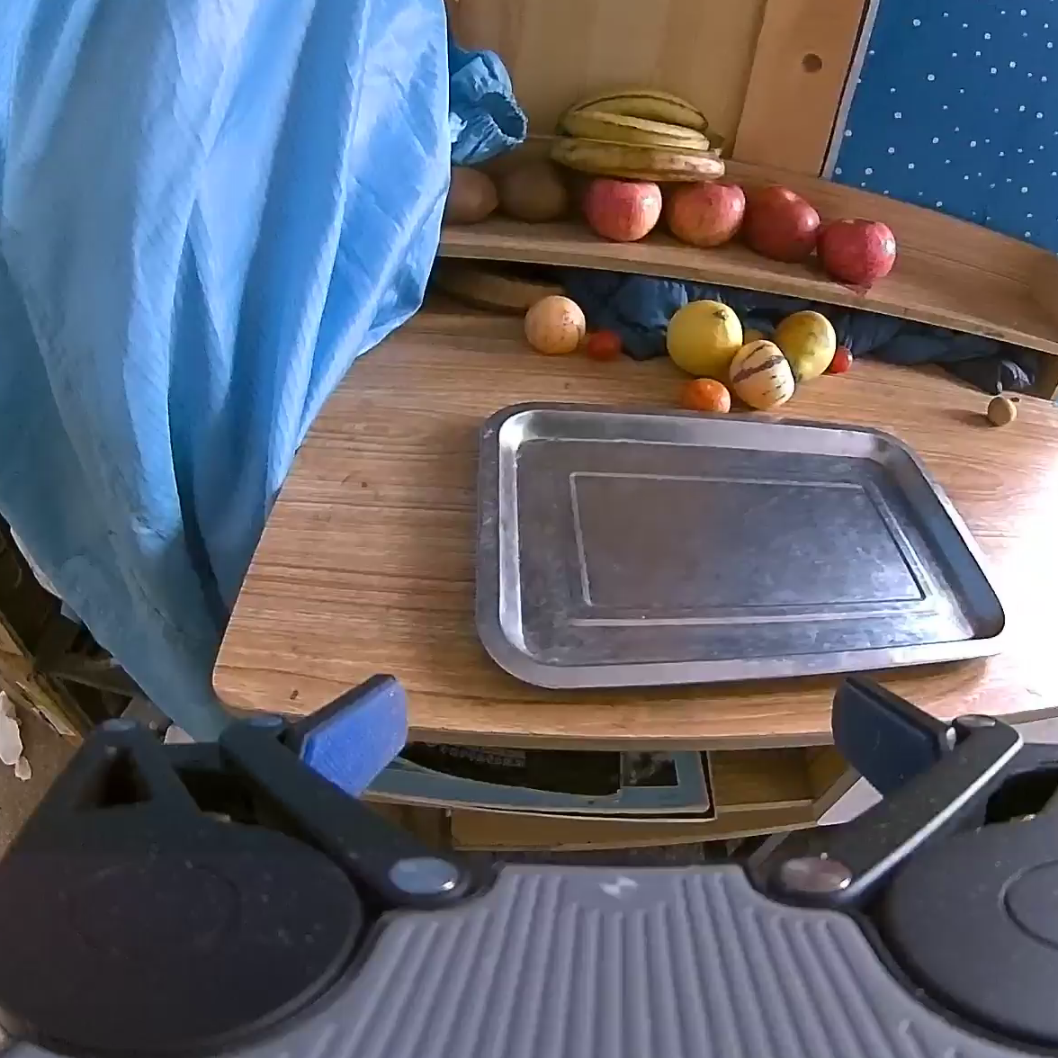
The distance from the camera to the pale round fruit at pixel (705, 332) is 46 cm.
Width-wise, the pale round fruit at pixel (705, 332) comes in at 5 cm.
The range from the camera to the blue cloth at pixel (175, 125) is 22 cm.
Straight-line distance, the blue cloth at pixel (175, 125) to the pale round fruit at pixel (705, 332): 37 cm.
